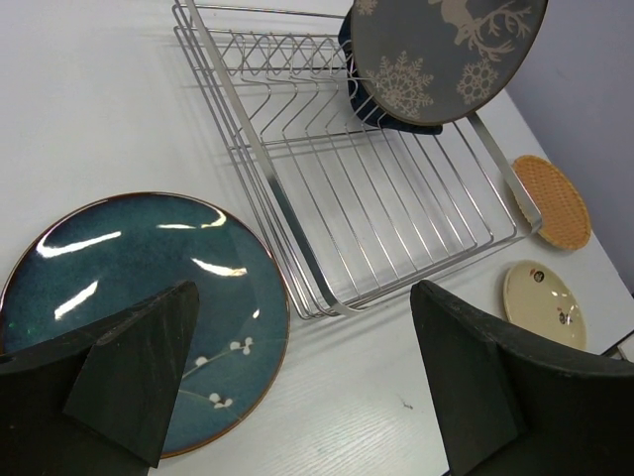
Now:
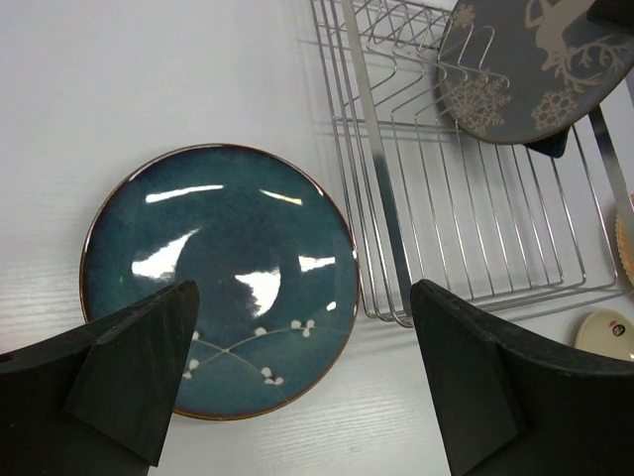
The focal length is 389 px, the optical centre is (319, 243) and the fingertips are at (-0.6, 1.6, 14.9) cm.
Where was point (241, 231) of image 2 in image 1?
[161, 272]
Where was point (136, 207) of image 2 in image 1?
[45, 272]
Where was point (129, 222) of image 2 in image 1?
[42, 289]
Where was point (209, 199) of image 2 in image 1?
[122, 249]
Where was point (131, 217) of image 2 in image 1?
[43, 283]
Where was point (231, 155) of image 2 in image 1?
[134, 203]
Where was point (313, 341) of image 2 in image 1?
[254, 356]
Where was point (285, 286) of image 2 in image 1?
[217, 312]
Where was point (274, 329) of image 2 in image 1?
[215, 355]
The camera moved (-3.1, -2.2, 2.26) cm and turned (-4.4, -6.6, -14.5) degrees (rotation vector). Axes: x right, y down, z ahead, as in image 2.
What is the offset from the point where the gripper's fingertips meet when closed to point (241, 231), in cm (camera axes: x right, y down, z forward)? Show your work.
In image 1: (161, 272)
Lens distortion: small
Corrected for the turn = (161, 272) rotated by (4.4, 6.6, 14.5) degrees = (212, 208)
Shift in x = 212 - 241 = -29 px
Pixels from centre = 212 - 319 = -107 px
Depth = (focal length × move right - pixels from centre × move ahead) / shift = (389 × (-3.1) - (-107) × 2.26) / (-29) = (-1205.9 - (-241.82)) / (-29) = -964.08 / (-29) = 33.2 cm
Right of the camera = (x - centre x) × depth / focal length = (241 - 319) × 33.2 / 389 = -6.7 cm
Down from the camera = (y - centre y) × depth / focal length = (231 - 243) × 33.2 / 389 = -1.0 cm
Offset = (right, down, depth) - fingertips = (-6.7, -1.0, 33.2) - (-0.6, 1.6, 14.9) = (-6.1, -2.6, 18.3) cm
If I closed now, would that point be between the fingertips? no
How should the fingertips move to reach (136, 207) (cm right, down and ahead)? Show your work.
In image 1: (45, 272)
Lens distortion: small, but the shift is too small to rely on once the turn is undone
Estimated depth ≈ 28.4 cm
Right of the camera = (x - centre x) × depth / focal length = (136 - 319) × 28.4 / 389 = -13.4 cm
Down from the camera = (y - centre y) × depth / focal length = (207 - 243) × 28.4 / 389 = -2.6 cm
Offset = (right, down, depth) - fingertips = (-13.4, -2.6, 28.4) - (-0.6, 1.6, 14.9) = (-12.8, -4.2, 13.5) cm
If I closed now, would that point be between the fingertips? no
